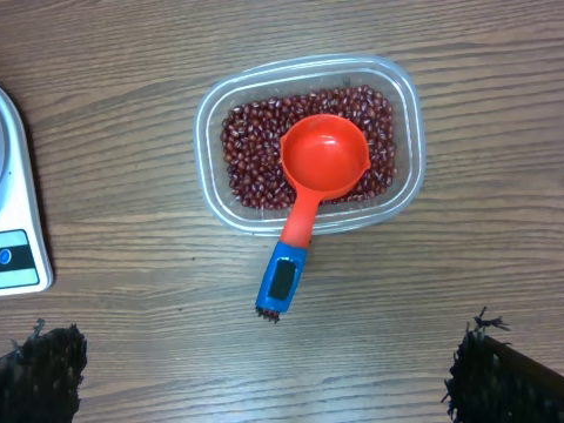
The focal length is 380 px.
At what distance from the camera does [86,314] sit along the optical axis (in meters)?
0.37

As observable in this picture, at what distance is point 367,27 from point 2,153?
1.111ft

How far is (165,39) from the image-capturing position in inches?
13.50

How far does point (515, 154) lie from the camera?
32.4cm

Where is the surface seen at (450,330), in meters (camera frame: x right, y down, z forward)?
(0.149, 0.106, 0.340)

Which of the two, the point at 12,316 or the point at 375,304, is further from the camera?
the point at 12,316

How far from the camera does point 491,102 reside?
322 millimetres

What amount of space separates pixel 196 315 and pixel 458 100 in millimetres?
303

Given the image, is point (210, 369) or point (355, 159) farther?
point (210, 369)

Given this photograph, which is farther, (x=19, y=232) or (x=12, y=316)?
(x=12, y=316)

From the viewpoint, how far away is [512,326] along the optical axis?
0.34m

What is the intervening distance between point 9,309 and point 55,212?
0.373 ft

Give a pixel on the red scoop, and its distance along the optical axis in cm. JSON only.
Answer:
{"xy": [321, 159], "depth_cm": 28.3}

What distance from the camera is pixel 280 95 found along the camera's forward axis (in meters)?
0.30

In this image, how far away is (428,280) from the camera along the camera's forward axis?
338 mm

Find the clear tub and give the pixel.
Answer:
(408,118)

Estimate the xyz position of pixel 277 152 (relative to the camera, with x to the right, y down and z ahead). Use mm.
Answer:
(-3, -48, 309)

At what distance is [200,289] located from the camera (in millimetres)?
358

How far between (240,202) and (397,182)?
12.3 cm
